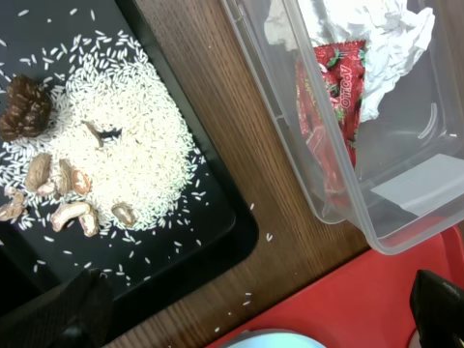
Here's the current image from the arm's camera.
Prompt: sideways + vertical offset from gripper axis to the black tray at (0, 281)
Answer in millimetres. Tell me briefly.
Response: It's 196 millimeters left and 102 millimeters down.

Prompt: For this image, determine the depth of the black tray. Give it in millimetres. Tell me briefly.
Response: I'd say 233 millimeters.

